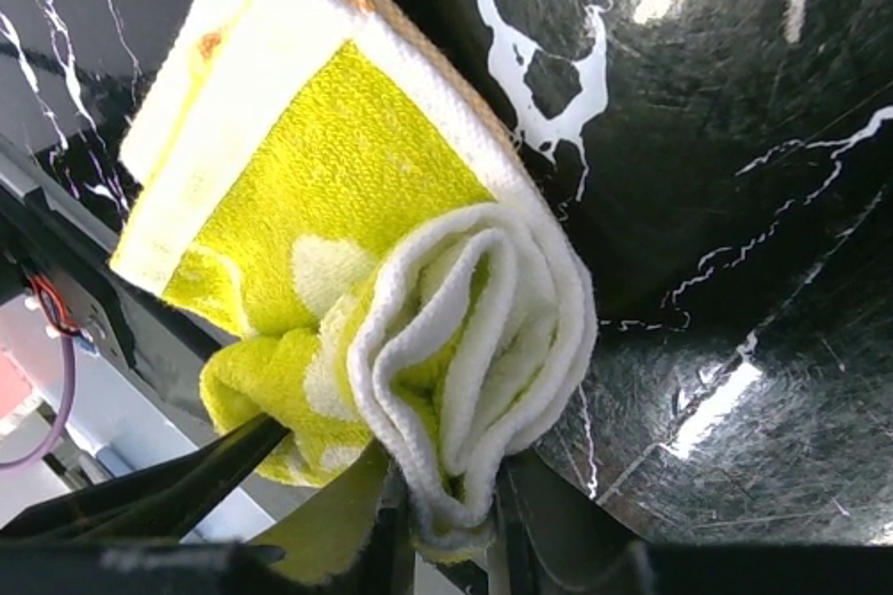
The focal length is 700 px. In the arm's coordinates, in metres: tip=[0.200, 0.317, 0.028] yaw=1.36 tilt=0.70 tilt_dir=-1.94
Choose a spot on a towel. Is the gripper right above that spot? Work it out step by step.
Towel: pixel (339, 205)
Going straight down, the gripper lands at: (507, 367)
Offset right in the image ≈ -0.031 m
Offset up in the image ≈ 0.039 m
Image right, in the arm's axes = (cos(yaw), sin(yaw)) = (cos(1.36), sin(1.36)) = (0.209, 0.978)
Image up, in the arm's axes = (-sin(yaw), cos(yaw)) = (-0.978, 0.209)
Move = offset right × image right + offset up × image up = -0.031 × (0.209, 0.978) + 0.039 × (-0.978, 0.209) = (-0.045, -0.022) m
New position = tip + move = (0.200, 0.317) + (-0.045, -0.022) = (0.155, 0.295) m
Distance to move = √((-0.045)² + (-0.022)²) = 0.050 m
Lined up (within 0.02 m)? 0.050 ≥ 0.02, so no
